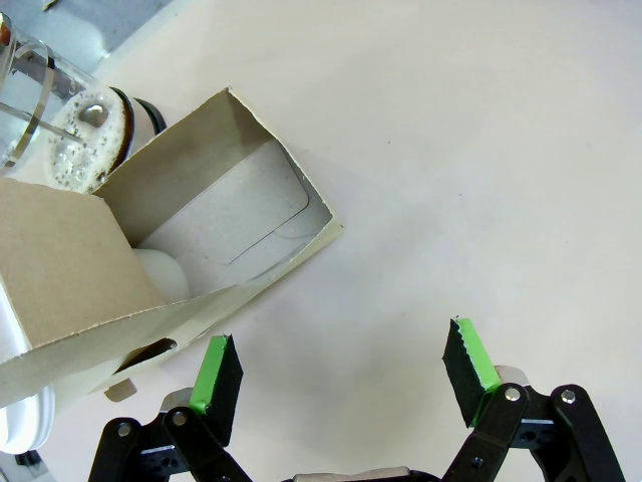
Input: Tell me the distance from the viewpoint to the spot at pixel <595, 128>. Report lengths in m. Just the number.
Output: 0.214
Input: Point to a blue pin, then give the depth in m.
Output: Blue pin not visible
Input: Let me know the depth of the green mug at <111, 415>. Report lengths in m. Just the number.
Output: Not visible
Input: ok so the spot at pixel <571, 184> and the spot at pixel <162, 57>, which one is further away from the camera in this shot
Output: spot at pixel <162, 57>
